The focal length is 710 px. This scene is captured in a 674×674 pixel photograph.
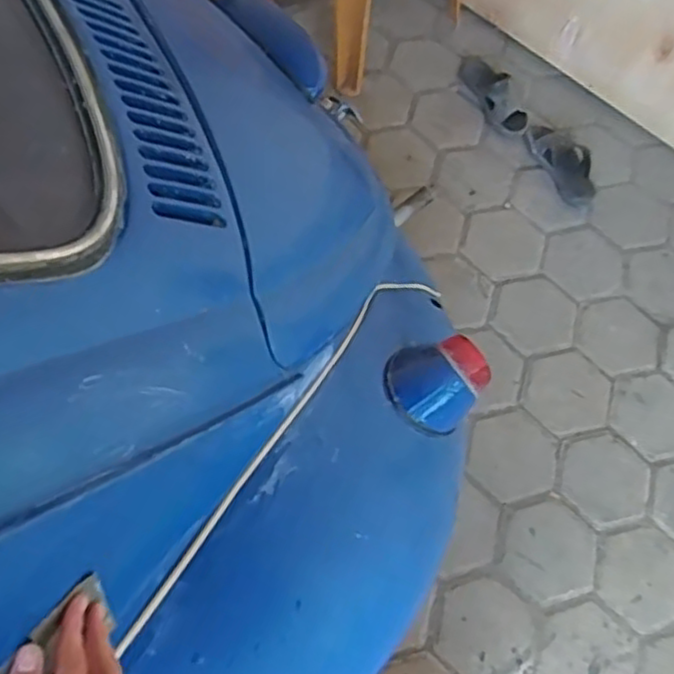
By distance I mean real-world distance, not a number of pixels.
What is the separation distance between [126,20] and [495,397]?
109.6cm

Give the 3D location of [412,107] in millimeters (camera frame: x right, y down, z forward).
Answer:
(194, -590, 1825)

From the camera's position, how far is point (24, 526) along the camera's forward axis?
0.419 m

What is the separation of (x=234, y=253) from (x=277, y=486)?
0.228m

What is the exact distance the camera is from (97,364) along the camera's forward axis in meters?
0.484

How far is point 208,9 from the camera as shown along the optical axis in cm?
87.3

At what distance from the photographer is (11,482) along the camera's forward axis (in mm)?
418

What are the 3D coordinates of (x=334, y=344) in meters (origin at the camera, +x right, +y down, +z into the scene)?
(-0.003, 0.009, 0.846)

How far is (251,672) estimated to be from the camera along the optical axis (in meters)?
0.624

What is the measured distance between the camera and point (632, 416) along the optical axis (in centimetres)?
155.7

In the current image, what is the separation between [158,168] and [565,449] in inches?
47.29

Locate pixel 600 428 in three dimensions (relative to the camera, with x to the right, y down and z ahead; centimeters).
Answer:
(57.4, 19.9, 154.5)

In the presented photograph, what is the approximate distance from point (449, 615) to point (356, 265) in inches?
29.85

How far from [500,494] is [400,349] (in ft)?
2.034

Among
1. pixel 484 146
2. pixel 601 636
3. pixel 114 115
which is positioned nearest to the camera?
pixel 114 115

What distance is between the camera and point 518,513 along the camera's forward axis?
1.430 meters

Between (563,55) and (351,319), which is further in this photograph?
(563,55)

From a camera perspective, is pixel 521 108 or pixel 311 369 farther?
pixel 521 108

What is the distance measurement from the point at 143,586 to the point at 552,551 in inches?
40.67

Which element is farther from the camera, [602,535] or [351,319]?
[602,535]

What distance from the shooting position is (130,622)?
1.894 feet

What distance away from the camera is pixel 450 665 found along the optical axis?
4.362 feet

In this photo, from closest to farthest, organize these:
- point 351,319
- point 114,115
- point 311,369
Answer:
point 114,115 < point 311,369 < point 351,319
